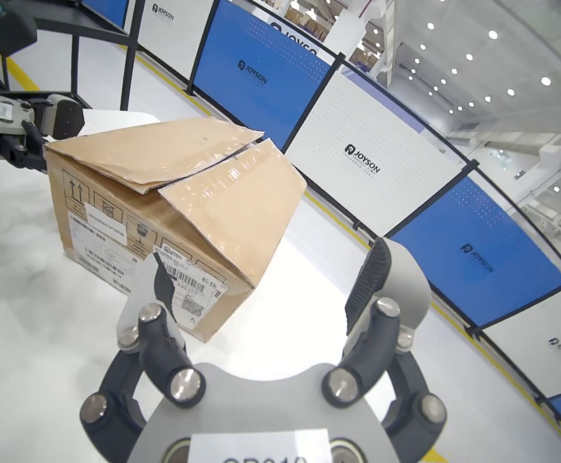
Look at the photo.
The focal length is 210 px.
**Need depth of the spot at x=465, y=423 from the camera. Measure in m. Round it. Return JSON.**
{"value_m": 1.3}

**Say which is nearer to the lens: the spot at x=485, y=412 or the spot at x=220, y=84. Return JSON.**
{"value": "spot at x=485, y=412"}

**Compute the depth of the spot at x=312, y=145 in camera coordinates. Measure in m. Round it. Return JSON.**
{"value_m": 2.3}

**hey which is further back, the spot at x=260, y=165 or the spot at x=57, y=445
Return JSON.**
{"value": "spot at x=260, y=165"}

